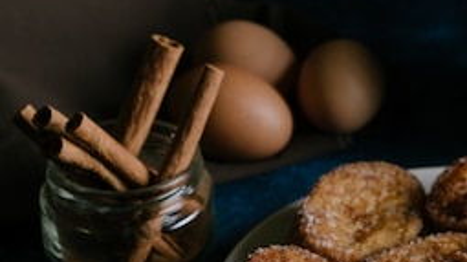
The range from the camera to the cinnamon stick @ (176, 167) is 93.7 cm.
The breadth of the cinnamon stick in jar @ (147, 92) is about 1.5 cm.
The brown egg @ (237, 114) has a width of 4.4 cm.
